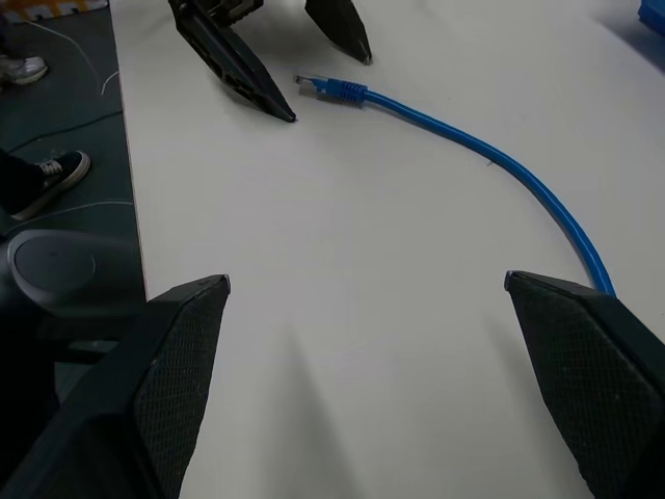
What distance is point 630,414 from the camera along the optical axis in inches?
2.40

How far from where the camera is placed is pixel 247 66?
0.207 metres

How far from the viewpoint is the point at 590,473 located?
69 millimetres

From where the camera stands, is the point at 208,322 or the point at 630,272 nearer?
the point at 208,322

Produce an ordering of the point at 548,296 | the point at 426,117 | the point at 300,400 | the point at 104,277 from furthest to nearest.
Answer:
the point at 104,277 → the point at 426,117 → the point at 300,400 → the point at 548,296

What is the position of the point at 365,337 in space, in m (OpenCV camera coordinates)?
(0.014, 0.034, 0.156)

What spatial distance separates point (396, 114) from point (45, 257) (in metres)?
0.296

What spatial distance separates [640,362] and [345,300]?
0.111 m

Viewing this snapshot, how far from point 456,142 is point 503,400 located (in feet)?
0.396

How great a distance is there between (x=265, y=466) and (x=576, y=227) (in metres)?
0.149

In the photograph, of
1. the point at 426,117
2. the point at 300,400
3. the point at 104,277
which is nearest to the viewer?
the point at 300,400

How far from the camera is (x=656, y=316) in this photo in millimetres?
147

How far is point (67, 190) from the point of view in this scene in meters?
1.118

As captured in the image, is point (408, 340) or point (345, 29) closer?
point (408, 340)

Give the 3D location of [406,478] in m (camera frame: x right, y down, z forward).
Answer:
(0.026, 0.074, 0.130)

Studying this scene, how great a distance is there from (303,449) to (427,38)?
0.227m

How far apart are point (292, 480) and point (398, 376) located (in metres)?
0.050

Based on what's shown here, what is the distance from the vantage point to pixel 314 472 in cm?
13.4

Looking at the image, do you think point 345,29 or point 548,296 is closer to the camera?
point 548,296

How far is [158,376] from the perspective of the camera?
0.063m

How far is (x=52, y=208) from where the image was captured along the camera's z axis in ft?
3.603

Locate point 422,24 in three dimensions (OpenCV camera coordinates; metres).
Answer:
(0.058, -0.136, 0.246)

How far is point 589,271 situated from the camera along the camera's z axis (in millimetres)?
158
